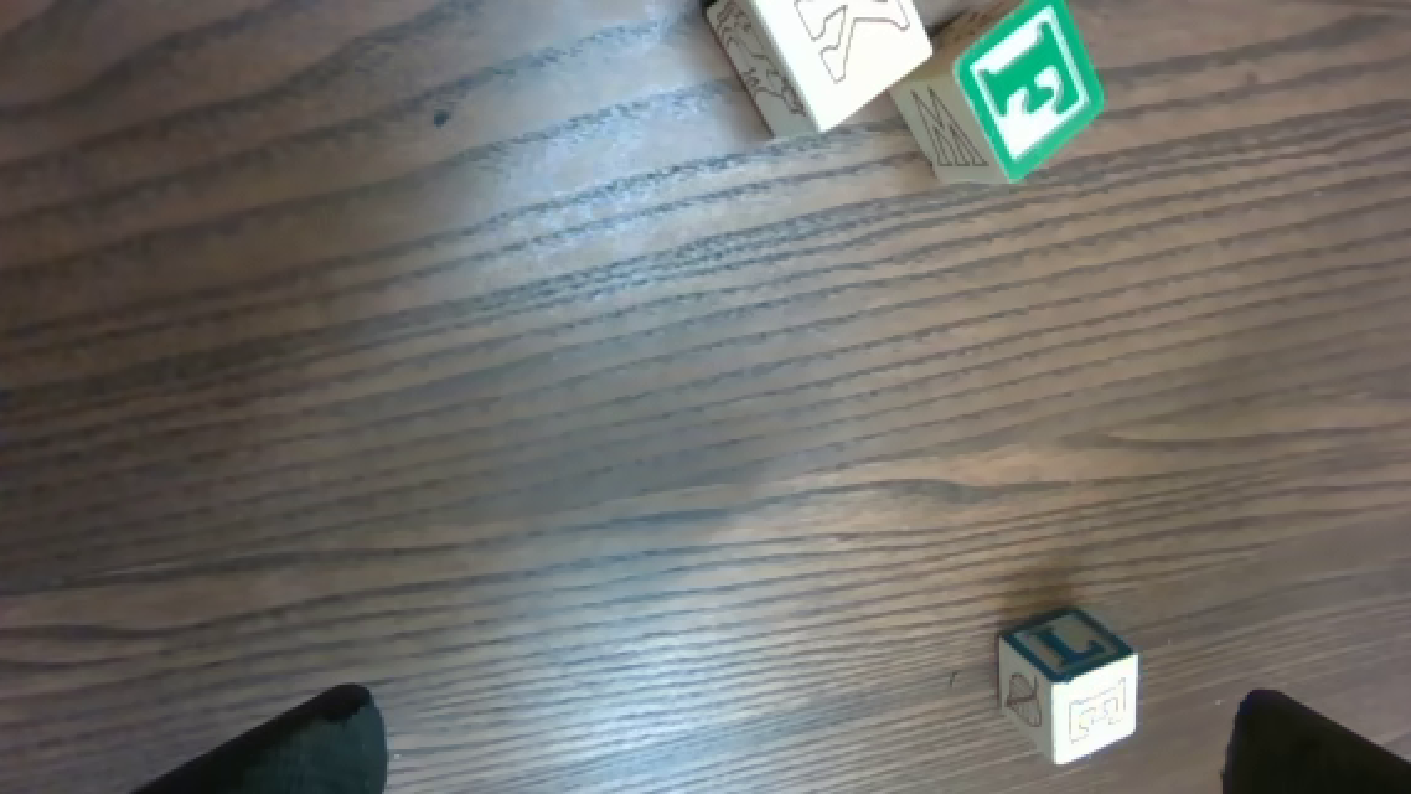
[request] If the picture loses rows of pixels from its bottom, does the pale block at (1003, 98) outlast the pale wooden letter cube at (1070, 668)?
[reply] Yes.
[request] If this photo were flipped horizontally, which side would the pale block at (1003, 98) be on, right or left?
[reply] Left.
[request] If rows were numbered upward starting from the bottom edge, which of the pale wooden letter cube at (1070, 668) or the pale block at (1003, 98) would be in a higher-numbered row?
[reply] The pale block.
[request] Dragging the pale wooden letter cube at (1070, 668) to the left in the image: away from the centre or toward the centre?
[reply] Toward the centre.
